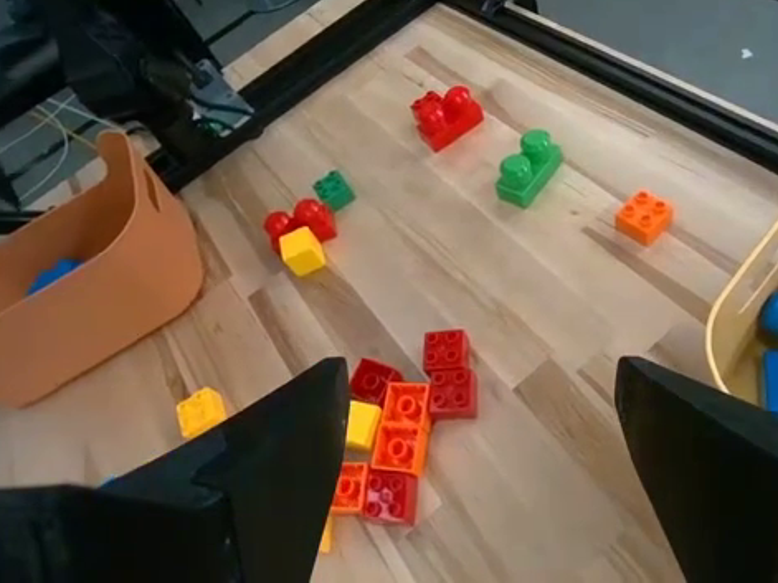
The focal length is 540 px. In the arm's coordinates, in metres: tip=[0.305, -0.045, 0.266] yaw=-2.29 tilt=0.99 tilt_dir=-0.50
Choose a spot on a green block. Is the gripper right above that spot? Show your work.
Green block: at (529, 169)
Going straight down, the gripper lands at: (596, 556)
Gap right in the picture ~ -0.006 m
Gap up in the picture ~ 0.298 m
Picture right, in the arm's axes = (cos(yaw), sin(yaw)) = (cos(-2.29), sin(-2.29)) = (-0.659, -0.752)
Picture up, in the arm's axes = (-sin(yaw), cos(yaw)) = (0.752, -0.659)
Move = gap right * picture right + gap up * picture up = -0.006 * (-0.659, -0.752) + 0.298 * (0.752, -0.659) = (0.228, -0.192) m
New position = tip + move = (0.305, -0.045) + (0.228, -0.192) = (0.533, -0.237) m
Distance to move = sqrt(0.228**2 + (-0.192)**2) = 0.298 m
Lined up (within 0.02 m)? 0.298 >= 0.02, so no
